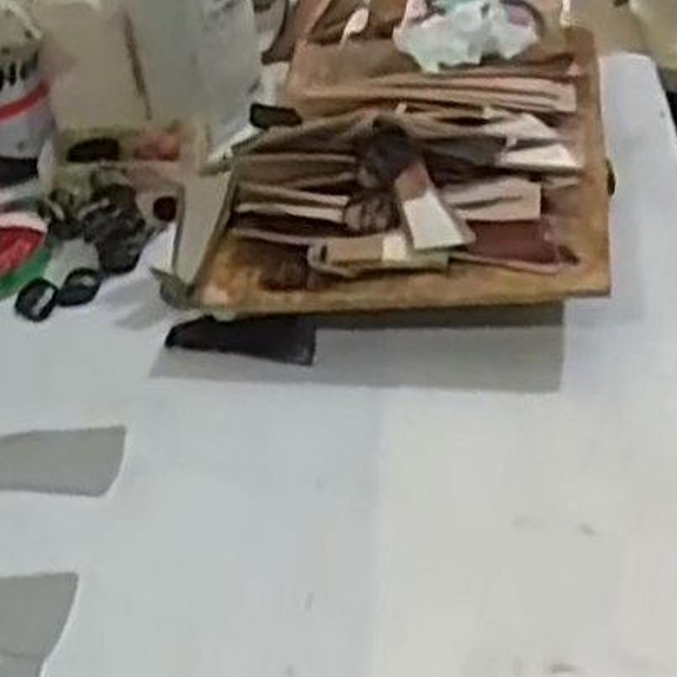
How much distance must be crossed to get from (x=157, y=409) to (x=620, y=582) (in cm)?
29.9

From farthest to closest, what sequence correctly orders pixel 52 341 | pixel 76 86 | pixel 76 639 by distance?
1. pixel 76 86
2. pixel 52 341
3. pixel 76 639

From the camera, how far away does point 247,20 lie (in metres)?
0.97

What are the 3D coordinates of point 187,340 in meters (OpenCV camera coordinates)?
(-0.099, 0.001, 0.783)

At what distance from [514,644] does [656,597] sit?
76 mm

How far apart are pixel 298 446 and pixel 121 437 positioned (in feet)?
0.36

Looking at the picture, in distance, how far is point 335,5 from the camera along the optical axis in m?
1.40

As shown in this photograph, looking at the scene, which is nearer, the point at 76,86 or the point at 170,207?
the point at 170,207

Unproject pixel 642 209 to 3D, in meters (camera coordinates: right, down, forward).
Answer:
(0.219, -0.093, 0.839)

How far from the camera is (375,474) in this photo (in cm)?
67.5

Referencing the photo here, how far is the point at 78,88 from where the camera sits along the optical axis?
942 millimetres

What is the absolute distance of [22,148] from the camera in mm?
947

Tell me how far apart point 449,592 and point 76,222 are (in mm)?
413

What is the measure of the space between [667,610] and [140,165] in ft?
1.66

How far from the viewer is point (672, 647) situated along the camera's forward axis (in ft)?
1.92

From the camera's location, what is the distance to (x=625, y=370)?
0.73 m

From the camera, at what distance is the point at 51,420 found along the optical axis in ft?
2.46

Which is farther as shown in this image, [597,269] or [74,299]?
[74,299]

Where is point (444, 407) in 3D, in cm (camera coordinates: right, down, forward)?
(6.4, 4.1, 71.6)

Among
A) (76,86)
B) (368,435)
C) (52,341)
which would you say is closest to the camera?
(368,435)

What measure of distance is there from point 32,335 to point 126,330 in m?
0.07

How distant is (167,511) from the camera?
67.7 centimetres
